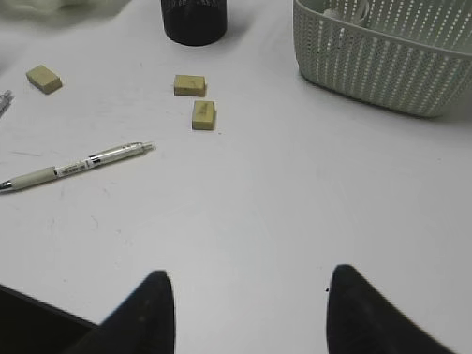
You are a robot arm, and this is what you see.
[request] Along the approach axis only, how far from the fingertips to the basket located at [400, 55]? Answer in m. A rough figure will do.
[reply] I'd say 0.35 m.
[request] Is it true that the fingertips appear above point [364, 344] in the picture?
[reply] Yes.
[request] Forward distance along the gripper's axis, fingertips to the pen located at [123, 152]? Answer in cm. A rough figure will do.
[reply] Still 32 cm.
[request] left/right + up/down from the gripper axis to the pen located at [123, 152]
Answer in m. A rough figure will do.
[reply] In the gripper's frame, pointing the fingers straight at the pen located at [123, 152] calls for a shift of 0.12 m to the left and 0.06 m down.
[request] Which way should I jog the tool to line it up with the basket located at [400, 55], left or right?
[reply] Right, I think.
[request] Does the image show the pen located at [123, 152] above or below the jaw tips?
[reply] The pen located at [123, 152] appears above the jaw tips in the image.
